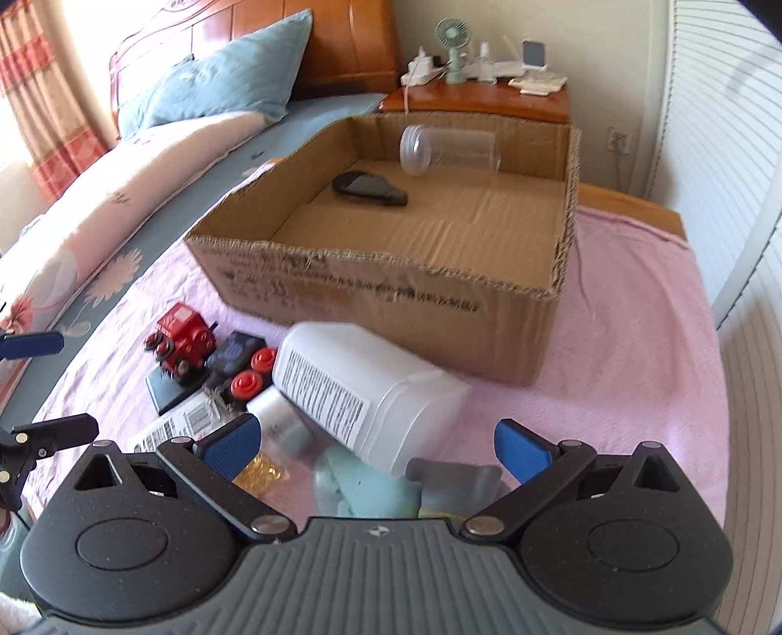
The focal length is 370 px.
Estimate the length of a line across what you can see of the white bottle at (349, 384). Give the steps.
Actual size ~ 8.8 cm
Edges: (281, 344), (441, 438)
Apparent size = sqrt((441 - 281)**2 + (438 - 344)**2) = 186 px
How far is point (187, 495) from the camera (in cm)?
6.8
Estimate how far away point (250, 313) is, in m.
0.280
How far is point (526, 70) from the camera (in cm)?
74.5
